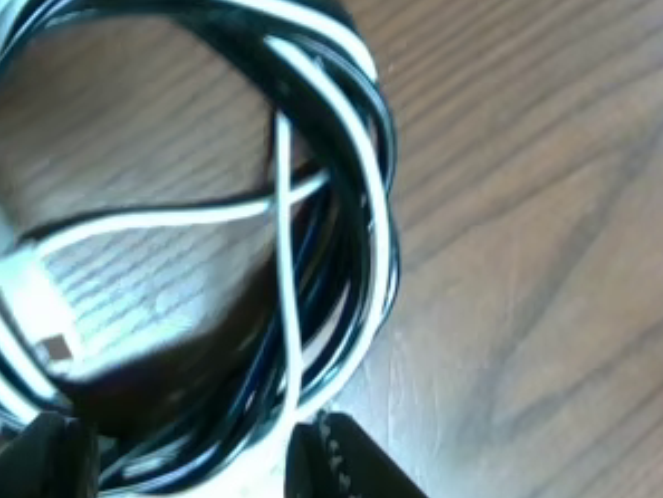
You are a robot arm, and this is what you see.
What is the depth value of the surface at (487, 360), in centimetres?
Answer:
It's about 21.9 cm away.
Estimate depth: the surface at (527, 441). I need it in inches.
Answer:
9.2 in from the camera.
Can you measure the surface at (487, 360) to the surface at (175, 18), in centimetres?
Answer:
About 13.1 cm.
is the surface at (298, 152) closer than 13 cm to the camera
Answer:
Nope.
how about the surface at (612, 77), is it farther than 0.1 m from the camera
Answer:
Yep.
